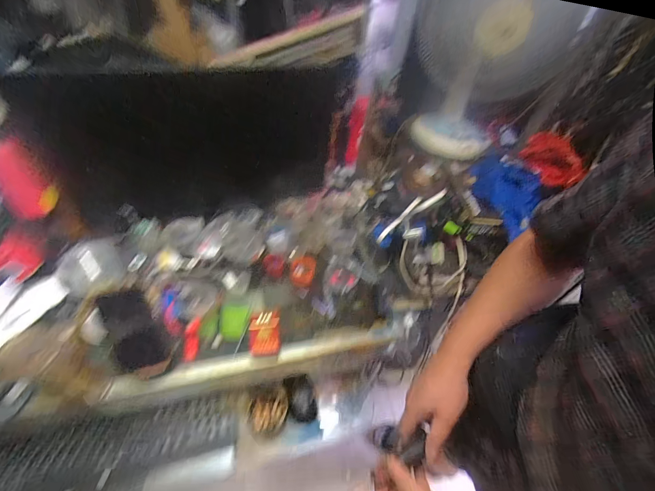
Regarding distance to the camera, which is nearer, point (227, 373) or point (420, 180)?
point (227, 373)

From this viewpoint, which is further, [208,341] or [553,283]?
[208,341]

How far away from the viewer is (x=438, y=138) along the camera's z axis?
3.603ft

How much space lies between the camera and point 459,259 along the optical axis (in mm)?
861

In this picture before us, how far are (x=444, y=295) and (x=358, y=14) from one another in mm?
733

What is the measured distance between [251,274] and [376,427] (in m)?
0.898

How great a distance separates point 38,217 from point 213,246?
304 millimetres

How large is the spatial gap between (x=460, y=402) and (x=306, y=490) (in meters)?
1.020

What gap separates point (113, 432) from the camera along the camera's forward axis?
579mm

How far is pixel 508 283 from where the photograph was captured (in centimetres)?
45.3

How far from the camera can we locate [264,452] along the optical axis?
2.014 feet

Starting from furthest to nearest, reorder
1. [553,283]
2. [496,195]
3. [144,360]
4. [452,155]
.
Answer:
1. [452,155]
2. [496,195]
3. [144,360]
4. [553,283]

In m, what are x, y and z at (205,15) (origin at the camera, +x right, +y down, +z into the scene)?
(-0.480, -0.903, 1.195)

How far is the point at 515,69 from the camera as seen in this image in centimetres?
100.4

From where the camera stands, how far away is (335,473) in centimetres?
115.9

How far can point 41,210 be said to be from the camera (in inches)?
21.71

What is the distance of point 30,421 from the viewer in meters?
0.518

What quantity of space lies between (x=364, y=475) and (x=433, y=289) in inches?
32.16

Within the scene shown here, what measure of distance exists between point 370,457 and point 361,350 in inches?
30.97

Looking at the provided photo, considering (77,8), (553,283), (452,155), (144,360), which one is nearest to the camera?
(553,283)

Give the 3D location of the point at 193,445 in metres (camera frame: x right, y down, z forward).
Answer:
(-0.269, 0.400, 0.608)

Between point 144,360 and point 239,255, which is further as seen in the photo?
point 239,255

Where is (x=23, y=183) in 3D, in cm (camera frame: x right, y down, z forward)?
(-52.6, -10.7, 52.7)
